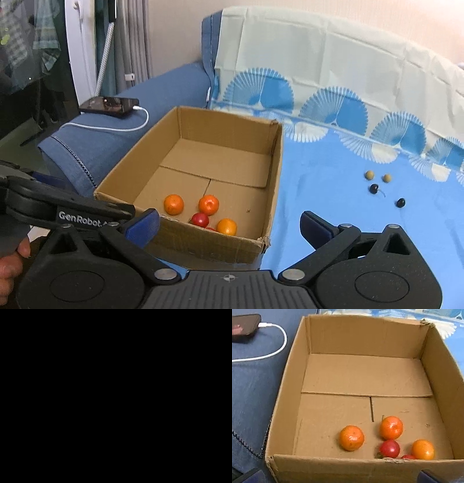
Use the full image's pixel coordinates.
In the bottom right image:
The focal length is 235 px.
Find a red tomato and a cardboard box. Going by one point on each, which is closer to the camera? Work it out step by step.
Red tomato: pixel (390, 448), depth ≈ 35.0 cm
Cardboard box: pixel (377, 475), depth ≈ 26.5 cm
Depths: 26.5 < 35.0
Closer to the camera: cardboard box
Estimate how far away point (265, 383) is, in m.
0.364
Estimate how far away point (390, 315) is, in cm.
72.4
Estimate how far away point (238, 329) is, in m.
0.350
